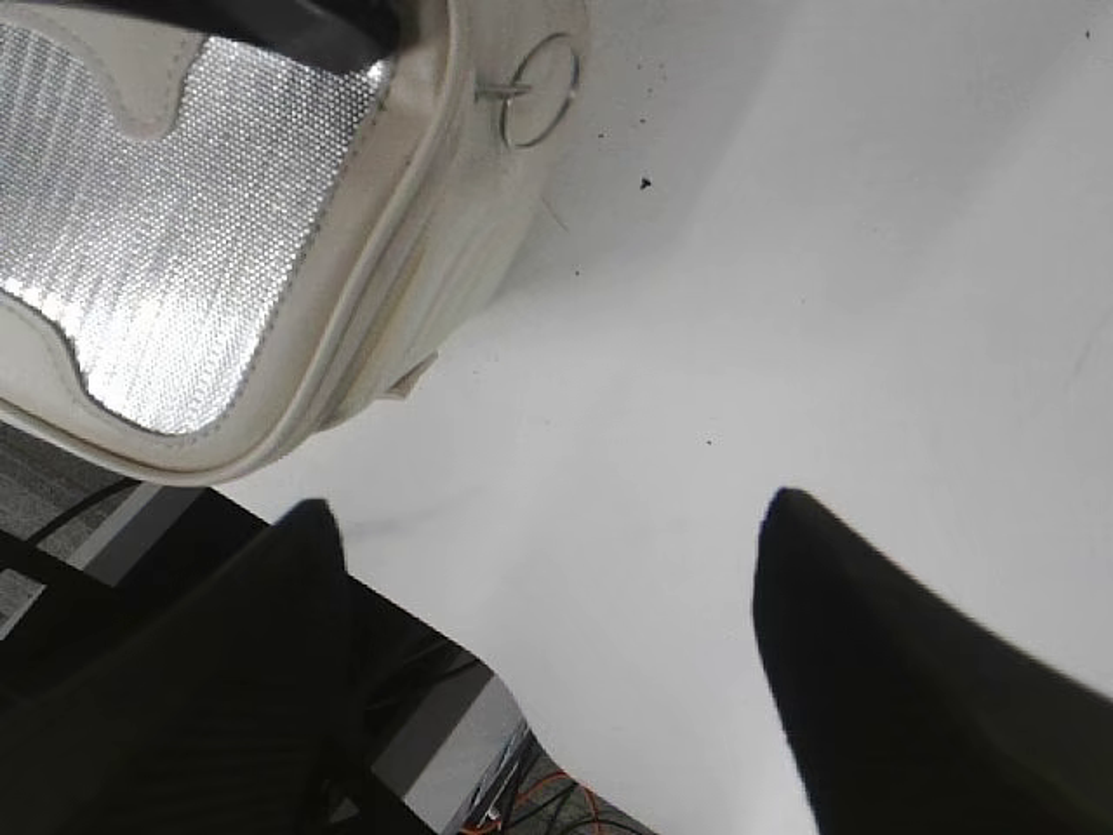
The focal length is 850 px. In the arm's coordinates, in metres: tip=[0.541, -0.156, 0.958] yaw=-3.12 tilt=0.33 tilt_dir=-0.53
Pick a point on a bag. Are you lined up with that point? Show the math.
Bag: pixel (249, 233)
Spot straight below the gripper: (685, 343)
Error right in the picture ≈ -0.076 m
Error up in the picture ≈ 0.041 m
Picture right, in the arm's axes = (cos(yaw), sin(yaw)) = (cos(-3.12), sin(-3.12)) = (-1.000, -0.022)
Picture up, in the arm's axes = (-sin(yaw), cos(yaw)) = (0.022, -1.000)
Move = error right × picture right + error up × picture up = -0.076 × (-1.000, -0.022) + 0.041 × (0.022, -1.000) = (0.077, -0.039) m
New position = tip + move = (0.541, -0.156) + (0.077, -0.039) = (0.618, -0.195) m
Distance to move = √(0.077² + (-0.039)²) = 0.086 m
Lined up (within 0.02 m)? 0.086 ≥ 0.02, so no
